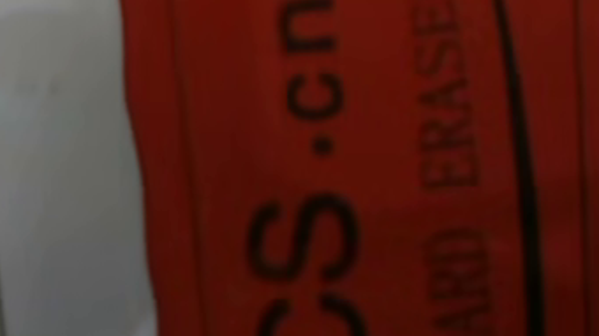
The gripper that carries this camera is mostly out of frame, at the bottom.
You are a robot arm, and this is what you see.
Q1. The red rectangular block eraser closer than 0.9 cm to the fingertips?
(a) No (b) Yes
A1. a

